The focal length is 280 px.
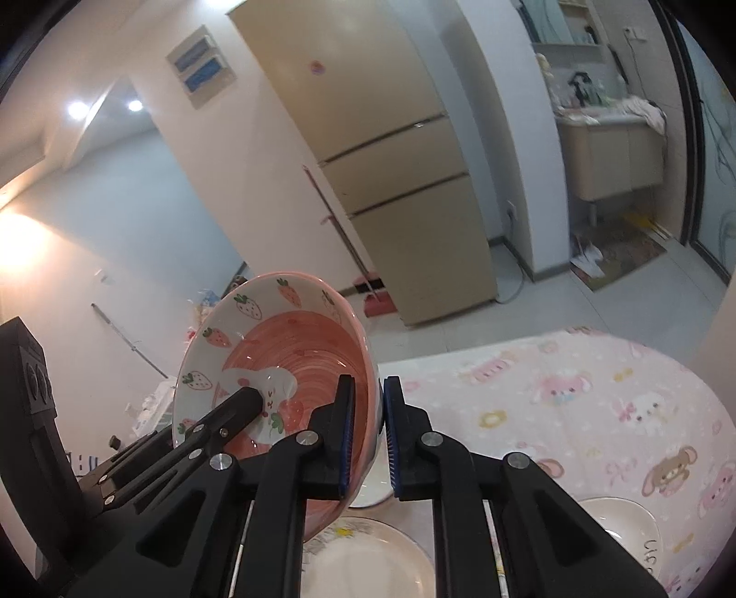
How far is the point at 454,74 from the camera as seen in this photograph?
103.3 cm

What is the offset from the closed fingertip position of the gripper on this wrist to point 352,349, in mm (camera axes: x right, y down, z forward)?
(-9, -17, 12)

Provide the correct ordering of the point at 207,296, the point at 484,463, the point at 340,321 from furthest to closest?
the point at 207,296, the point at 340,321, the point at 484,463

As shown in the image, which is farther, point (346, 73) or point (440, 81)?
point (440, 81)

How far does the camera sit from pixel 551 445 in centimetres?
25.0

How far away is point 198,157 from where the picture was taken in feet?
4.312

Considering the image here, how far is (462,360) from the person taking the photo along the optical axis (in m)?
0.399

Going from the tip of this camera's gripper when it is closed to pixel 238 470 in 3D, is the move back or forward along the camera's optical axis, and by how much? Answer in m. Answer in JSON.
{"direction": "back", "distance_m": 0.064}

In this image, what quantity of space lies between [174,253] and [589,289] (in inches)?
137.28

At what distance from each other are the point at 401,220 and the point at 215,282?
2687mm

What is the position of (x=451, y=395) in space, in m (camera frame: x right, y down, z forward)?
(0.115, 0.117, 0.365)

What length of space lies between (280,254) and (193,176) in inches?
31.88

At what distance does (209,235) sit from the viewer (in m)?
2.983

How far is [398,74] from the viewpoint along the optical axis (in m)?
0.709

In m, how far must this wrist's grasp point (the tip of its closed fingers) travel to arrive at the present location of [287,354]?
0.057

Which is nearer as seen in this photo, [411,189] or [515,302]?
[411,189]

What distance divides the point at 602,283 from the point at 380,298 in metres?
1.288

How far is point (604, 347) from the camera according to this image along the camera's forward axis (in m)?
0.292

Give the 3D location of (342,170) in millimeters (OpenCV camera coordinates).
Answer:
(-93, -521, 966)

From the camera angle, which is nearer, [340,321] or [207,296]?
[340,321]

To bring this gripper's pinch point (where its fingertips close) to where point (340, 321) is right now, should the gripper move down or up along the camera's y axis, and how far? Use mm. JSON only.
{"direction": "up", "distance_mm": 31}

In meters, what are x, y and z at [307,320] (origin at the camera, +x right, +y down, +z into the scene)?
(-0.032, 0.006, 0.148)

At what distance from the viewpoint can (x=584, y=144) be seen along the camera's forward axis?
0.810m

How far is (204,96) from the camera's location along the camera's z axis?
106.0cm

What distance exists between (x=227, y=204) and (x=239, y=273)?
205.8cm

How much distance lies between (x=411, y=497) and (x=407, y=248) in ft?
3.808

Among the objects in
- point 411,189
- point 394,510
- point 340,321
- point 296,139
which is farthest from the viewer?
point 296,139
